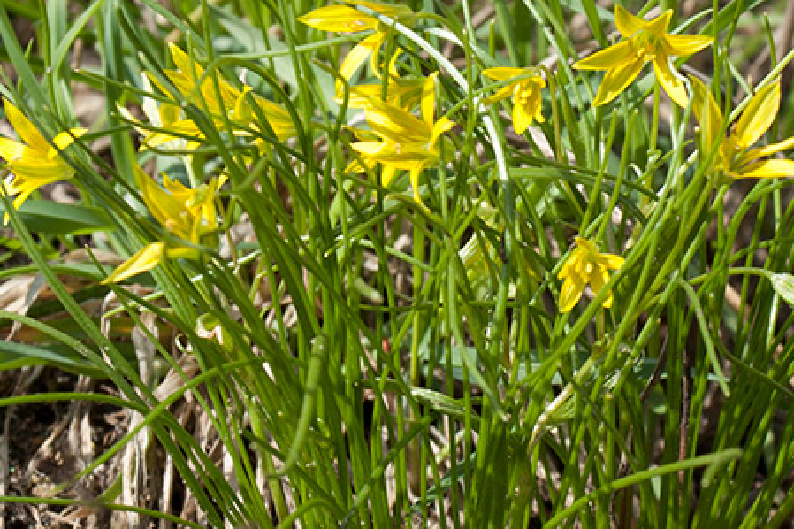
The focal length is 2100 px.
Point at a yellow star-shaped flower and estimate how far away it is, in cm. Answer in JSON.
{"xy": [209, 108], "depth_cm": 37.8}
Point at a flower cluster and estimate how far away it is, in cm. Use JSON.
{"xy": [425, 133], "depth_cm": 35.6}
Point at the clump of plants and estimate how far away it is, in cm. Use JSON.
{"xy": [504, 301], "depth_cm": 37.0}
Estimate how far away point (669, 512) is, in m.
0.402
